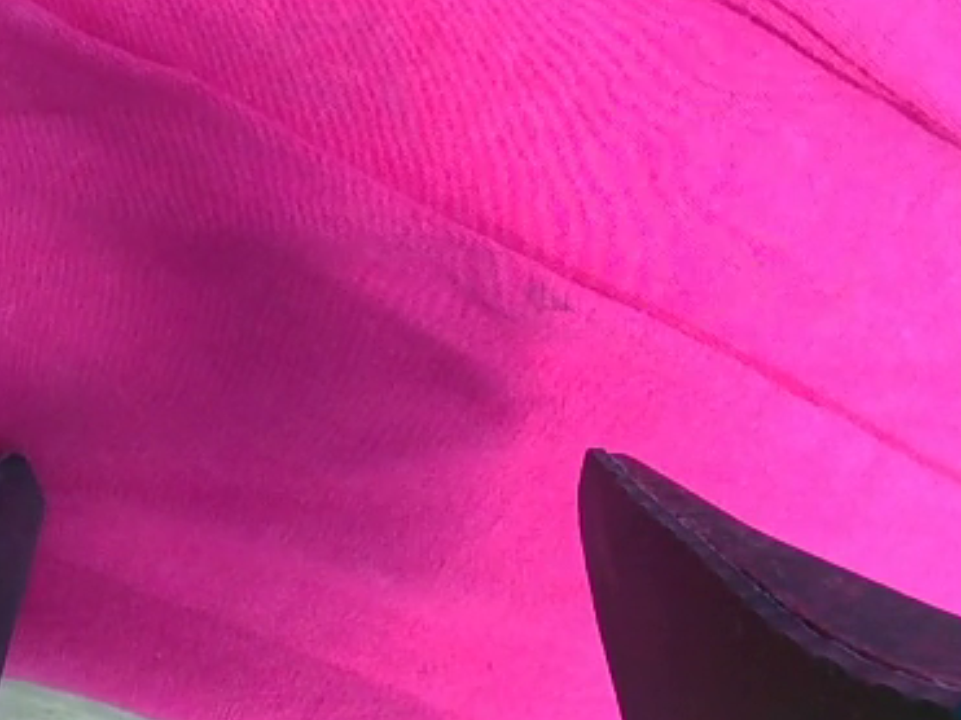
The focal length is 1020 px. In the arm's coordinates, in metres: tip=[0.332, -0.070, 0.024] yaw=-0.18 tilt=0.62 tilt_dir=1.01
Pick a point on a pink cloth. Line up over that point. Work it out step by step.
Pink cloth: at (293, 130)
Where the gripper would land: (289, 447)
Gap right in the image ~ 0.001 m
Gap up in the image ~ 0.049 m
Image right, in the arm's axes = (cos(yaw), sin(yaw)) = (cos(-0.18), sin(-0.18)) = (0.984, -0.179)
Image up, in the arm's axes = (-sin(yaw), cos(yaw)) = (0.179, 0.984)
Move = gap right * image right + gap up * image up = 0.001 * (0.984, -0.179) + 0.049 * (0.179, 0.984) = (0.010, 0.048) m
Target = tip + move = (0.332, -0.070) + (0.010, 0.048) = (0.342, -0.022) m
Length of the move = sqrt(0.010**2 + 0.048**2) = 0.049 m
Already lined up (within 0.02 m)? 0.049 >= 0.02, so no
